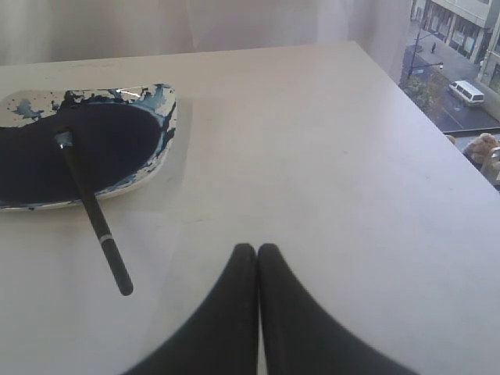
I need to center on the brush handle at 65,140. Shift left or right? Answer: left
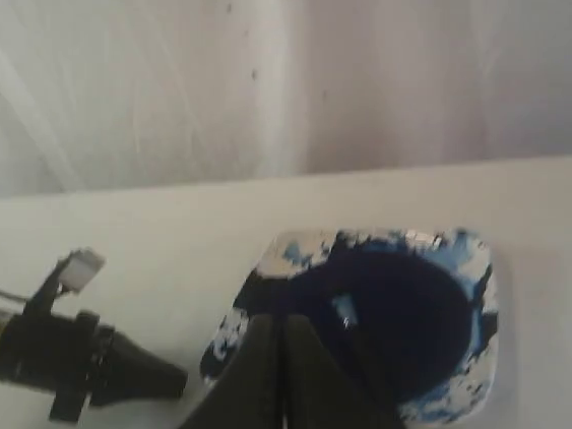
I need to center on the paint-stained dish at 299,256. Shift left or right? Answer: right
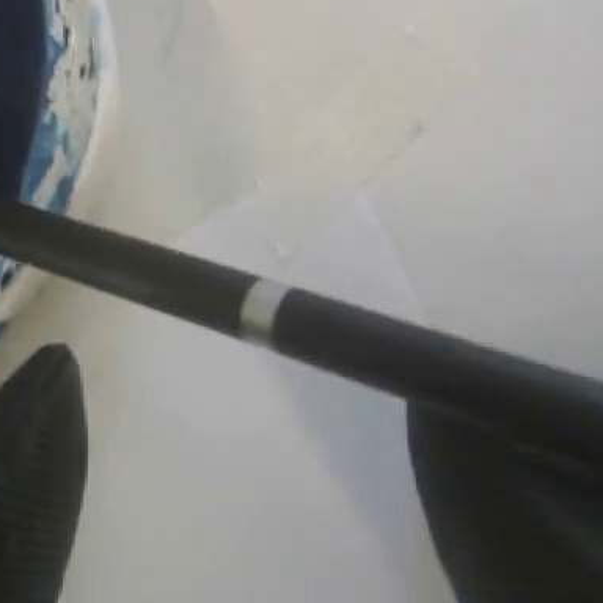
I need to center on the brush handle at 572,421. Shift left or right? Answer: right
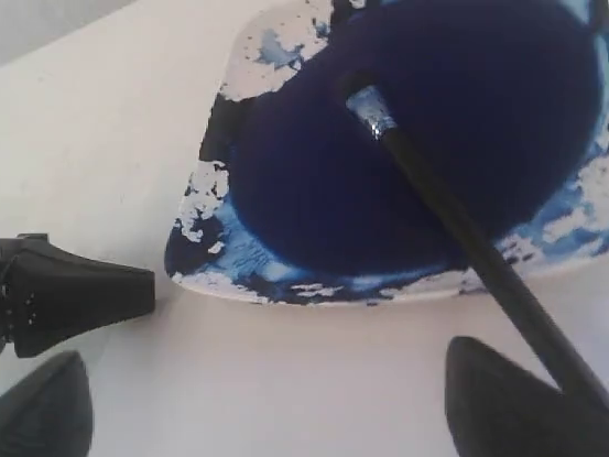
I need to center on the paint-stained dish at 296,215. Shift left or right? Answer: right
